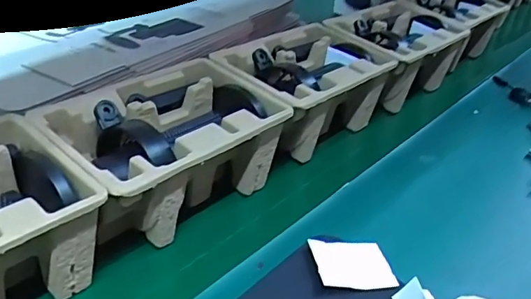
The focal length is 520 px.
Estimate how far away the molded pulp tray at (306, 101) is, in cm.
69.4
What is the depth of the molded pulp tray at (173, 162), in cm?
54.0
